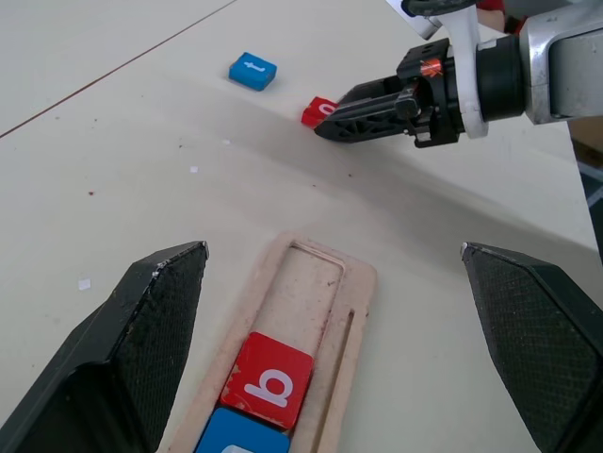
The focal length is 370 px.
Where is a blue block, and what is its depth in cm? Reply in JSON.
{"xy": [252, 71], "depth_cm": 28.6}
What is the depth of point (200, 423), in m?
0.14
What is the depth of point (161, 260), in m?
0.08
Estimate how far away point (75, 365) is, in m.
0.06
